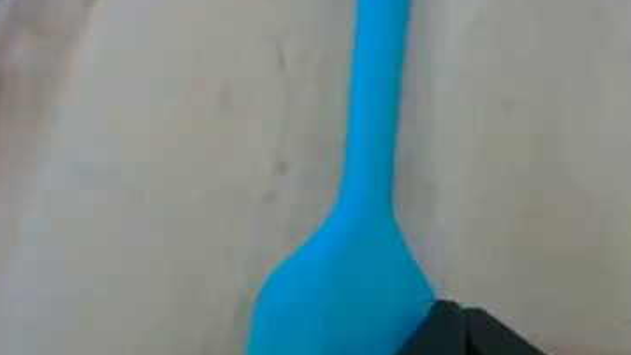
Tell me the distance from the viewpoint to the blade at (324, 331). 10.0 cm
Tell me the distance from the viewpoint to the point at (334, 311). 10.1 cm
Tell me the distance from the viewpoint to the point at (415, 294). 10.0 cm
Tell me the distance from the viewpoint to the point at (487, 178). 10.6 cm
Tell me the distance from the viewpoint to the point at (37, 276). 11.4 cm
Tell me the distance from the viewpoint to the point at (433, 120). 11.3 cm
